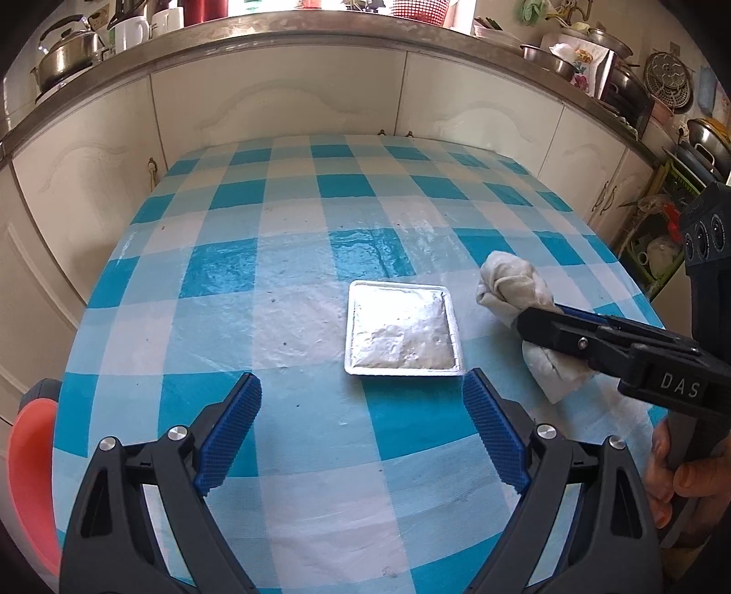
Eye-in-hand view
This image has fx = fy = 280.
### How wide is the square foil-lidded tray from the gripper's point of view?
0.063 meters

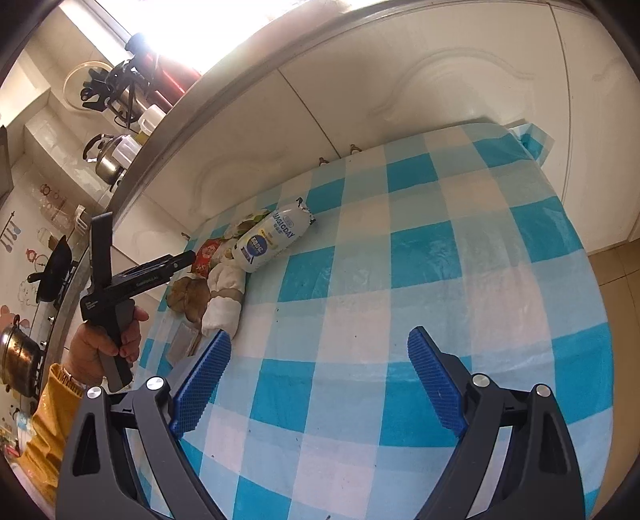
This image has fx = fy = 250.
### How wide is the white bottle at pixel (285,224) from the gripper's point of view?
0.038 meters

